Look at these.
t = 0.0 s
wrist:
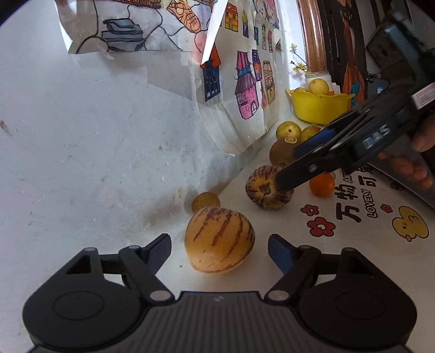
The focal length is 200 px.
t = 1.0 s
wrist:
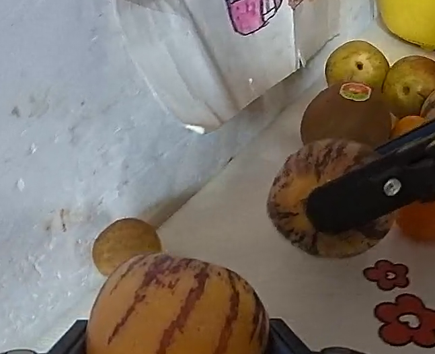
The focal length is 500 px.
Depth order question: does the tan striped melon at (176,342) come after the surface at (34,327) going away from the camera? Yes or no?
no
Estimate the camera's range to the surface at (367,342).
roughly 18.0cm
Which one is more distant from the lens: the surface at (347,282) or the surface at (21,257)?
the surface at (347,282)
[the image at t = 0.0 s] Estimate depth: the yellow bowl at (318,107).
roughly 47.3cm
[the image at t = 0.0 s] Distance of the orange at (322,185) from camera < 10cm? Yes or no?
no
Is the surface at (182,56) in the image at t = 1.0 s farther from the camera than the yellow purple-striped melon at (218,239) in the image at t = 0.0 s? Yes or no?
yes
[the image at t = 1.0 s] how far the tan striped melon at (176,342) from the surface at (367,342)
roughly 9.7cm
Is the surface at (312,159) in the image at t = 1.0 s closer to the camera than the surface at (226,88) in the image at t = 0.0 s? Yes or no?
yes
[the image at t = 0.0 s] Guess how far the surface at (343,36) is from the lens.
roughly 69.5cm
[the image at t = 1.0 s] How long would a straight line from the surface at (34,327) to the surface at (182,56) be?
roughly 14.0cm
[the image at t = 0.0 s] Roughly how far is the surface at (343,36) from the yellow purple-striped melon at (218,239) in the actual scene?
roughly 122.1cm
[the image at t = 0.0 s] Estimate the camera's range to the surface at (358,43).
roughly 83.9cm
